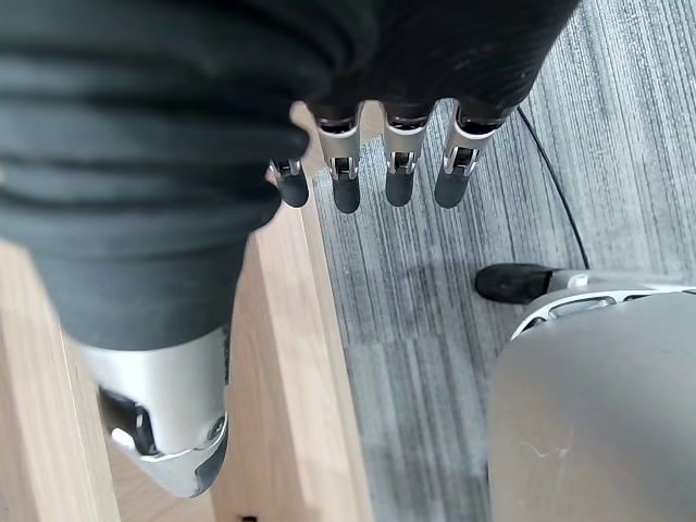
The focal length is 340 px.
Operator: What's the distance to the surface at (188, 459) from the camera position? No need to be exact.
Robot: 8cm.
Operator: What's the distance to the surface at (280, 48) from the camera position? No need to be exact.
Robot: 5cm.
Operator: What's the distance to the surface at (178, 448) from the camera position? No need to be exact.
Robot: 7cm.
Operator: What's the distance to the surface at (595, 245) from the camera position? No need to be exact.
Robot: 52cm.
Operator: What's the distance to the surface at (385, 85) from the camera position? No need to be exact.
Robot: 8cm.
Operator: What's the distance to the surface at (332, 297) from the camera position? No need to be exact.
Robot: 70cm.
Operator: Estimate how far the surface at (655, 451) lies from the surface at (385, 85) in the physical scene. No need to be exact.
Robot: 12cm.
